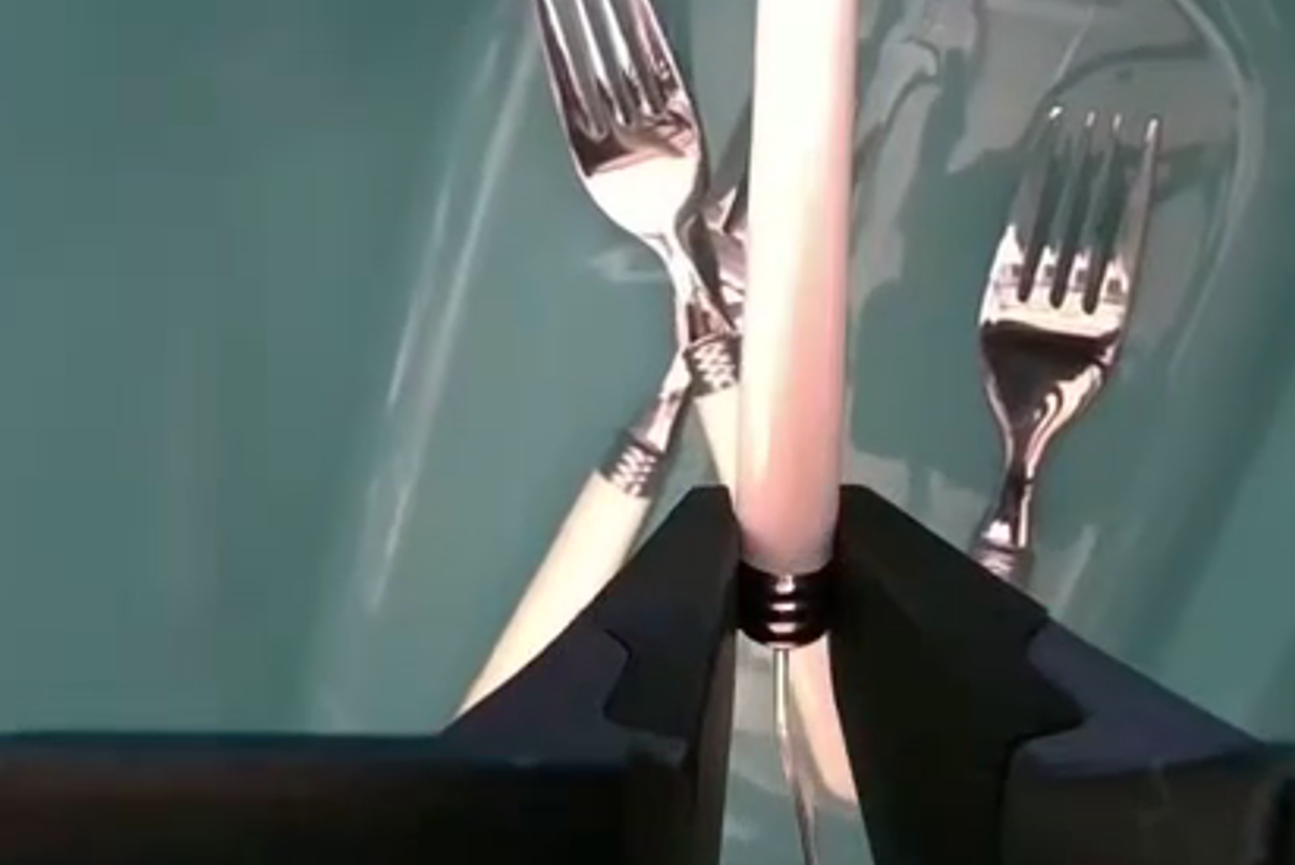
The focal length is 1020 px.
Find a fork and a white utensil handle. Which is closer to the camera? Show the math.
Fork: at (1063, 262), depth ≈ 18.2 cm
White utensil handle: at (611, 511), depth ≈ 21.4 cm
Compare the depths: 18.2 < 21.4
Answer: fork
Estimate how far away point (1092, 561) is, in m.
0.187
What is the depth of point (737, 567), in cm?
8.7
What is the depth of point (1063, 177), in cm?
18.1
